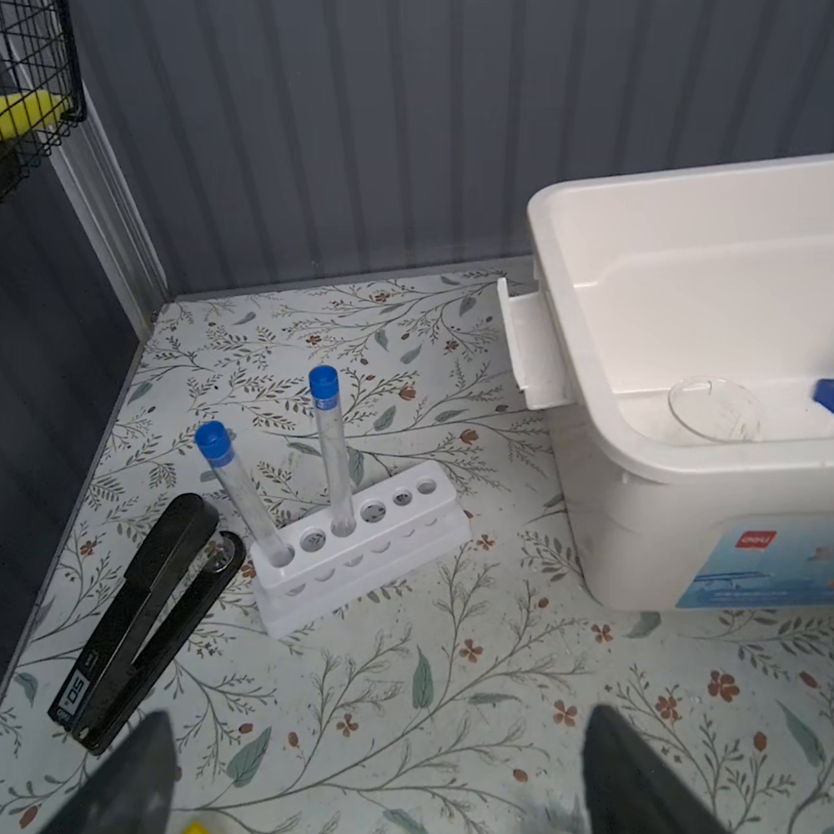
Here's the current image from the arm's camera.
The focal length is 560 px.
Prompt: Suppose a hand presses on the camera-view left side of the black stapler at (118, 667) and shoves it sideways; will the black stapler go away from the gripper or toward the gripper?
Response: Toward the gripper

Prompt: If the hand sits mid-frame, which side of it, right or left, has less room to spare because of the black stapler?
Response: Left

